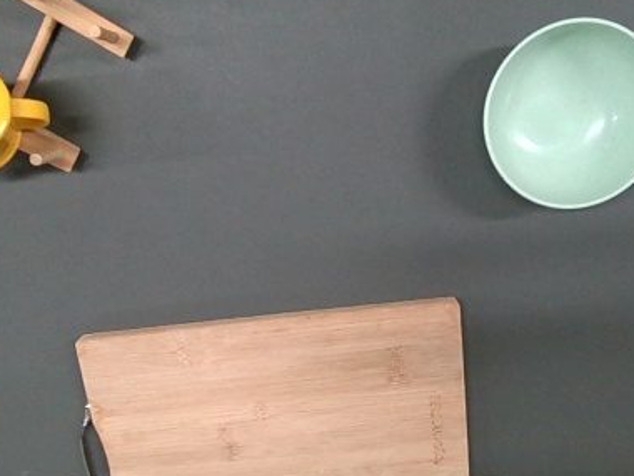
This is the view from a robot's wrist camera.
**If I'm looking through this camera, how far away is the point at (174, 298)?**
Around 559 mm

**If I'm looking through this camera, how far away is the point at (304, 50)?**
Around 517 mm

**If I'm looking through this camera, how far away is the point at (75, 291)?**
Around 559 mm

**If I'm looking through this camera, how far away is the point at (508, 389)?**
Around 572 mm

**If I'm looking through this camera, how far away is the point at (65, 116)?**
Around 529 mm

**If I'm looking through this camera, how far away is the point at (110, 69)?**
Around 521 mm

